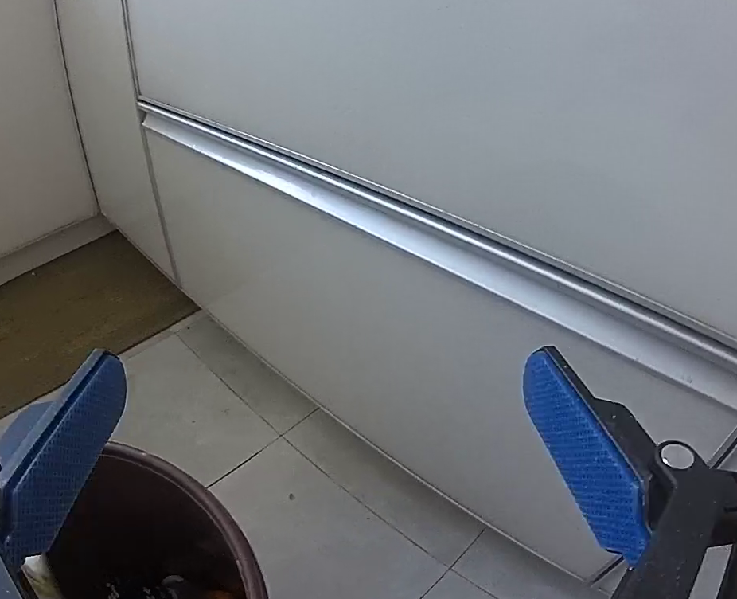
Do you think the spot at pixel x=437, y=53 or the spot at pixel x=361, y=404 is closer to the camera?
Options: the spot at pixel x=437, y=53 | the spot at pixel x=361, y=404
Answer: the spot at pixel x=437, y=53
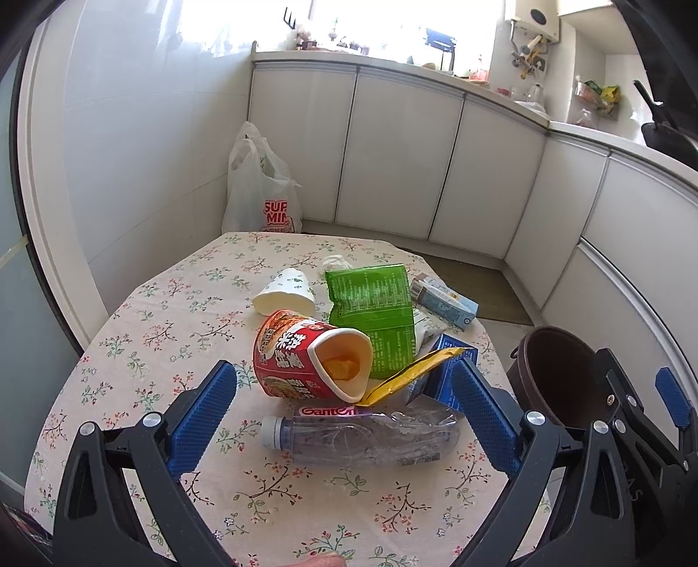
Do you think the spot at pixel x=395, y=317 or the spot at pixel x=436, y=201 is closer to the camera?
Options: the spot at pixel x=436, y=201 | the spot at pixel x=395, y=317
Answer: the spot at pixel x=395, y=317
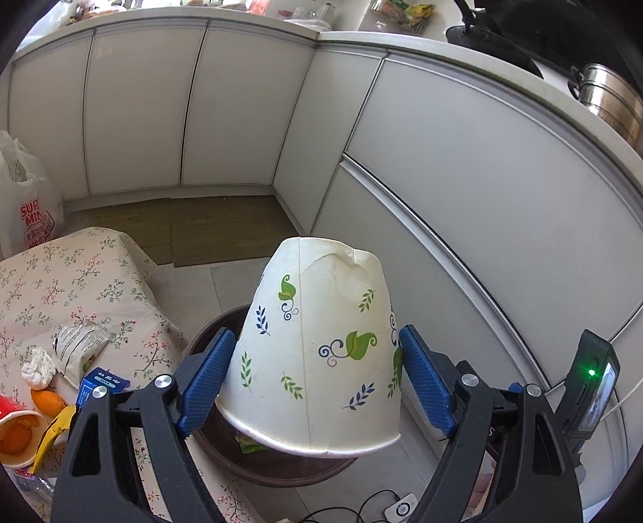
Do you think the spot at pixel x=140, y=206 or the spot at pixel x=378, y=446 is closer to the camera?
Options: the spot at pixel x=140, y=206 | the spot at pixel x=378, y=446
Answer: the spot at pixel x=378, y=446
